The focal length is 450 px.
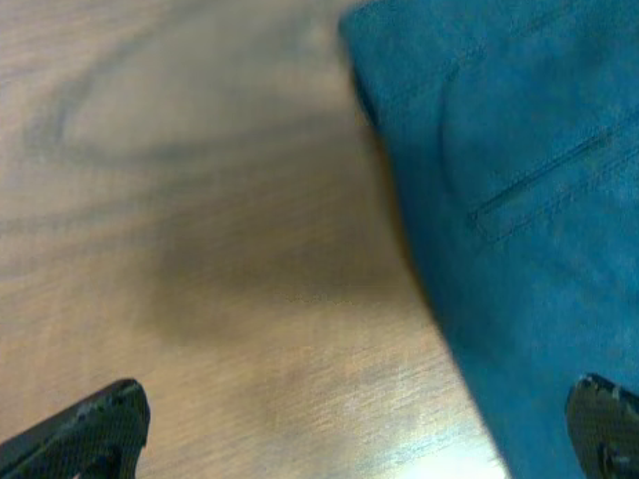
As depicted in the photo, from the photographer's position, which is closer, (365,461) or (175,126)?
(365,461)

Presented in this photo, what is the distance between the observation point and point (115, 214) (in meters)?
0.20

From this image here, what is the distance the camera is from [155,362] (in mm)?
187

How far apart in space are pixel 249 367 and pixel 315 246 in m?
0.06

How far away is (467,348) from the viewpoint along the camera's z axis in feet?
0.58

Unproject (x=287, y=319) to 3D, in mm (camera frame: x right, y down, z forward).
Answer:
(-13, 33, 185)

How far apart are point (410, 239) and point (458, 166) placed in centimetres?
3.8

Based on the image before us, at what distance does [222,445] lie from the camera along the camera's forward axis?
17.9 cm

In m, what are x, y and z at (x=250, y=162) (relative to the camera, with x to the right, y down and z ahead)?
(-0.030, -0.034, 0.199)

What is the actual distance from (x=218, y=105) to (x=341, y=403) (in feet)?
0.46

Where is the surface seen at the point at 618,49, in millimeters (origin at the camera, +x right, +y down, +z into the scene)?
(136, -87, 191)

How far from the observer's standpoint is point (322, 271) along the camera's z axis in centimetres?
18.7

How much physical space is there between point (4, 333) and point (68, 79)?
11.4 centimetres

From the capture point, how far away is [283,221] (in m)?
0.19

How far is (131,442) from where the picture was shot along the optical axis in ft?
0.30

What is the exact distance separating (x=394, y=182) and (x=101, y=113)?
0.441 feet

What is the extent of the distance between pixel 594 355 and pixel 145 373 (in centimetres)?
18.1

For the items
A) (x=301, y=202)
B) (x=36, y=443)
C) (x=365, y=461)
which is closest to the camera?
(x=36, y=443)

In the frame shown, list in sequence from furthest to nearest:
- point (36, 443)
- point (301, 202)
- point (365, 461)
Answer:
1. point (301, 202)
2. point (365, 461)
3. point (36, 443)

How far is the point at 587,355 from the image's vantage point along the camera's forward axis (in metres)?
0.17

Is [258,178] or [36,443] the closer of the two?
[36,443]

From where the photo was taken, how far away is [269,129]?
0.659 ft
